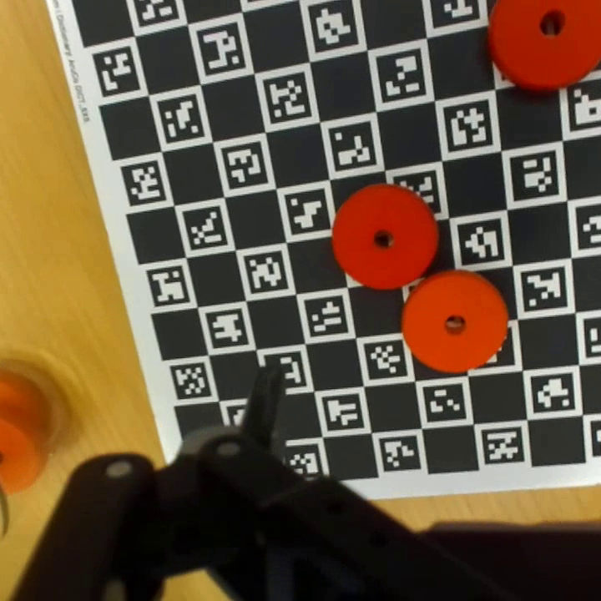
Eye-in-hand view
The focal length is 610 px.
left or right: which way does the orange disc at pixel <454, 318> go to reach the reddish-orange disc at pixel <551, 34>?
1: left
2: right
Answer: 2
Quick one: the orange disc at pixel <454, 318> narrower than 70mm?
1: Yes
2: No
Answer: 1
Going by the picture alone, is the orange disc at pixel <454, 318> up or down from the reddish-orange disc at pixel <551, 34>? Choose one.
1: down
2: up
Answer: 1
